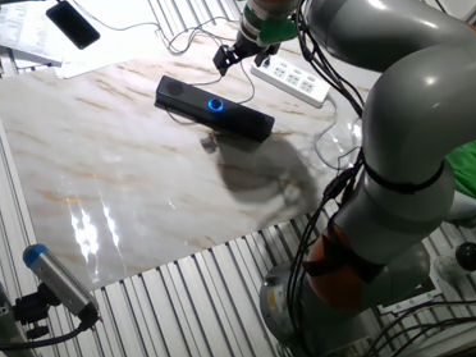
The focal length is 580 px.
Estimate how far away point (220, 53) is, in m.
1.253
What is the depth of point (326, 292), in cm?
96.6
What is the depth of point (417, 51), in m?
0.810
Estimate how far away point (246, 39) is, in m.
1.198
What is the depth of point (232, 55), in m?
1.272
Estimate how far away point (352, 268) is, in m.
0.926
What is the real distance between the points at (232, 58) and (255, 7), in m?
0.189
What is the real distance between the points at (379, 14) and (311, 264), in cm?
42.6
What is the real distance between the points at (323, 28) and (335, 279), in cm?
40.4
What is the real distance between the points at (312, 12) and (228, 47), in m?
0.352
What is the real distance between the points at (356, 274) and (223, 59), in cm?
53.1
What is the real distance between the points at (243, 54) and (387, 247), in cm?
53.0
